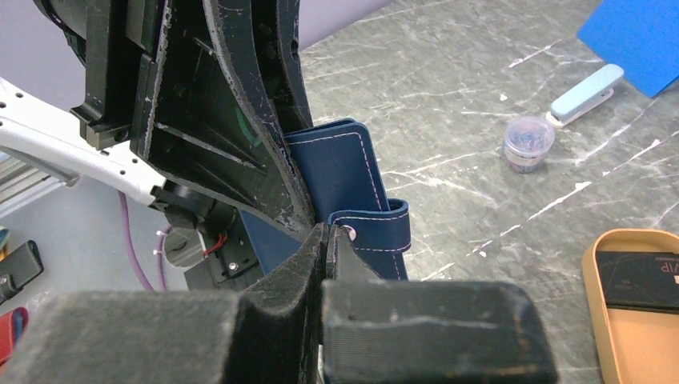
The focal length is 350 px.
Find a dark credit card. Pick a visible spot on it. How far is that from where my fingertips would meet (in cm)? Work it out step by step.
Where the fingertips would meet: at (332, 234), depth ~ 14.9 cm
Dark credit card: at (637, 274), depth ~ 37.7 cm
Forward = object depth - fingertip depth = 37.7 - 14.9 = 22.8 cm
Right of the fingertips ~ 32.6 cm
Down from the fingertips ~ 7.3 cm
Straight-line distance = sqrt(forward**2 + right**2 + down**2) = sqrt(22.8**2 + 32.6**2 + 7.3**2) = 40.4 cm
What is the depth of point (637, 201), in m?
0.44
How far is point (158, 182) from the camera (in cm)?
40.7
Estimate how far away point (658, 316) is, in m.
0.38
